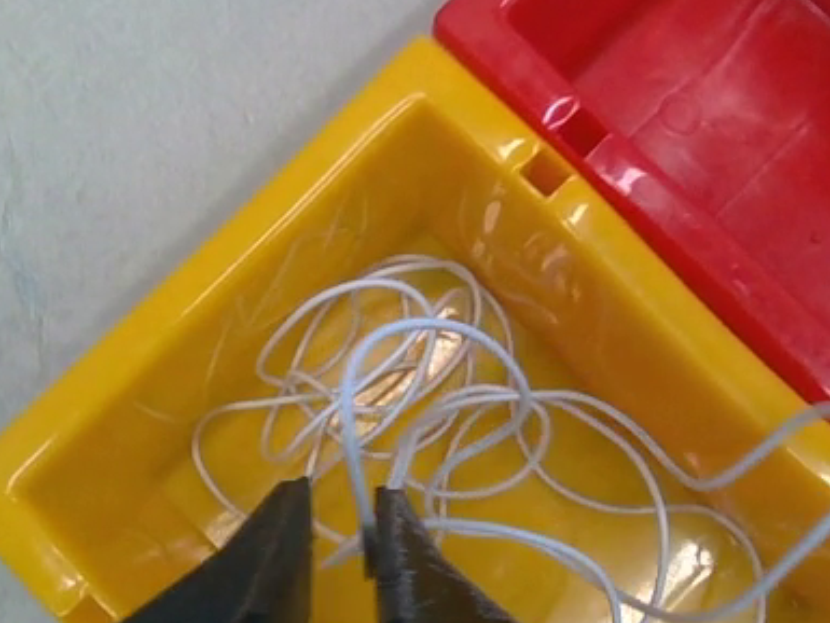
The lateral move that lines the hand up with the mid red bin at pixel (792, 46) is 120 millimeters to the right.
The forward distance from the fingertips along the gripper's pointing direction to the yellow plastic bin at pixel (87, 496) is 5 millimeters.
Aligning the TCP with the yellow plastic bin at pixel (87, 496) requires a shift to the left.
